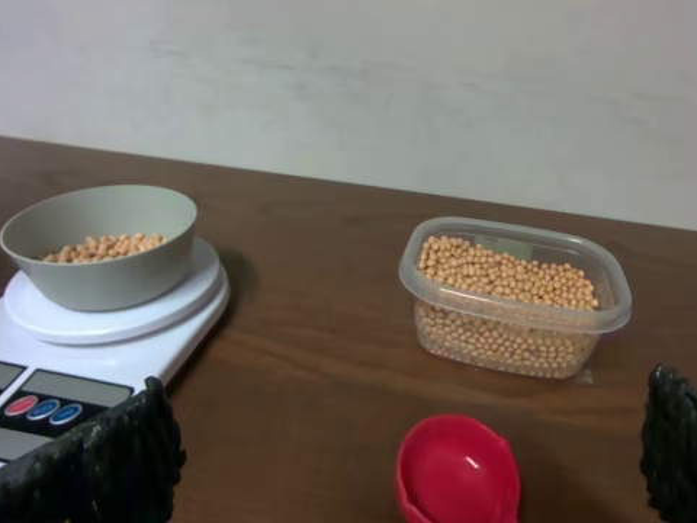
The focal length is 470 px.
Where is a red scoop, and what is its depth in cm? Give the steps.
Position in the image: (458, 484)
Endpoints: (397, 468), (516, 468)
Size in pixels = 516 − 397 = 119 px
True size ≈ 6.4 cm
Depth = focal length × true size ÷ size in pixels = 470 × 6.4 ÷ 119 = 25.3 cm
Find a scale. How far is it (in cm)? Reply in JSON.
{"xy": [45, 363], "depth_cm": 29.3}
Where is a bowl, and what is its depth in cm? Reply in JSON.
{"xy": [116, 209], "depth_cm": 37.5}
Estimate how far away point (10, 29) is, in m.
0.601
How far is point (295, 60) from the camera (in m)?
0.565
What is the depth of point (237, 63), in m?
0.578
